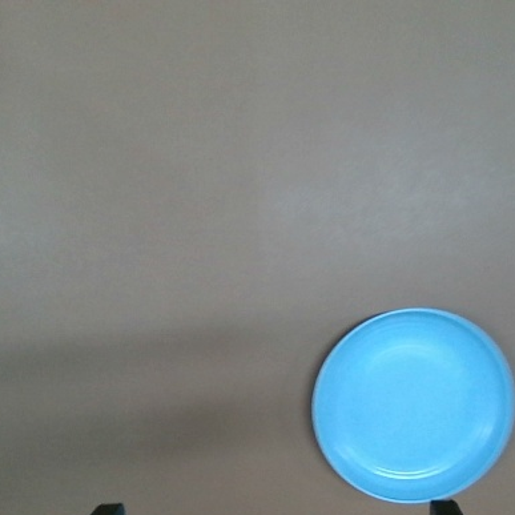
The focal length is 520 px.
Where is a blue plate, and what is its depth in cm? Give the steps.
Location: (414, 399)
Edges: (313, 405), (514, 405)
Apparent size = 514 - 313 = 201 px
Real size ≈ 19.8 cm
Distance from the camera = focal length * real size / apparent size = 520 * 19.8 / 201 = 51.2 cm
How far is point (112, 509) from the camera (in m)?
0.15
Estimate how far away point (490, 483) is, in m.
0.54
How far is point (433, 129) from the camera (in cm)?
49.5
